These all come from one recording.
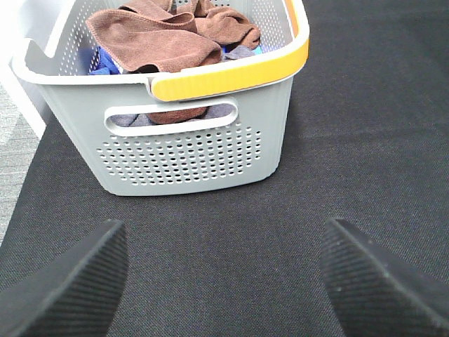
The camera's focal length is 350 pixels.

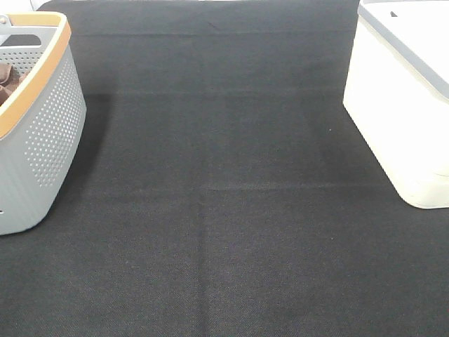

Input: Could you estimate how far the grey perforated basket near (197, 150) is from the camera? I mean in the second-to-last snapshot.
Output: 0.359 metres
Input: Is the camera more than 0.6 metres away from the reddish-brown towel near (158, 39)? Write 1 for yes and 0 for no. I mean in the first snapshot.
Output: 0
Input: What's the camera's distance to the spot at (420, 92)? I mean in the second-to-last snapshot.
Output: 0.525 metres
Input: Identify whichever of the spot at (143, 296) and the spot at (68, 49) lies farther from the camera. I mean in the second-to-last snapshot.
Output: the spot at (68, 49)
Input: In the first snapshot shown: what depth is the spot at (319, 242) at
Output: 0.381 metres
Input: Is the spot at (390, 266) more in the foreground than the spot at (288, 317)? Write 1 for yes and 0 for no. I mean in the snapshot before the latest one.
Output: 1
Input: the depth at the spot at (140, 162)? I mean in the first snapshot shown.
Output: 0.368 metres
